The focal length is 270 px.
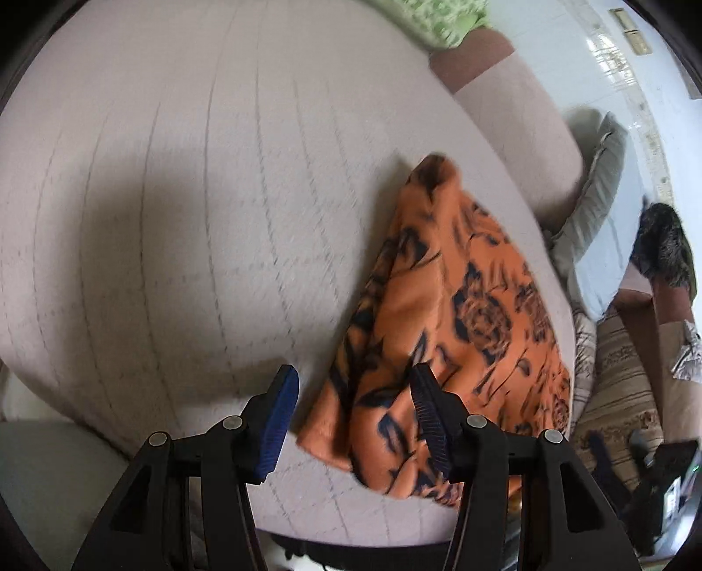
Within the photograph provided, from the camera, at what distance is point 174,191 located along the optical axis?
115 millimetres

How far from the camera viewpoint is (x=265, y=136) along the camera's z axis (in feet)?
0.508

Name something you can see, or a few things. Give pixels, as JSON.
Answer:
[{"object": "grey pillow", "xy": [592, 206]}]

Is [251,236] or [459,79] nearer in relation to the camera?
[251,236]

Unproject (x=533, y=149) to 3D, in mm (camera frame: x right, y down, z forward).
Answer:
(413, -324, 455)

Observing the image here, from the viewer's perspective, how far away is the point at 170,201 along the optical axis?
0.113m

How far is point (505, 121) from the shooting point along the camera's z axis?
1.426 feet

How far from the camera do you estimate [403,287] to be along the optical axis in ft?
0.469

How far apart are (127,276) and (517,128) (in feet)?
2.231

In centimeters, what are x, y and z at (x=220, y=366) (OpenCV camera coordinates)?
(-6.3, 3.6, 11.5)

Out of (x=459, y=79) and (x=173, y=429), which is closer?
(x=173, y=429)

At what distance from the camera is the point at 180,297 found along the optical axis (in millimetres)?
111

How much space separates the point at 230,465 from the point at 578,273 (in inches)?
28.11

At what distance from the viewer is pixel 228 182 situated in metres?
0.135

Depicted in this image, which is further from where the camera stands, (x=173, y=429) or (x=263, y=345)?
(x=263, y=345)

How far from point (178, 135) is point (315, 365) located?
6.32 inches

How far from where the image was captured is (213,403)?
108 mm

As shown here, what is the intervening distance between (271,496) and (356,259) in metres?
0.155
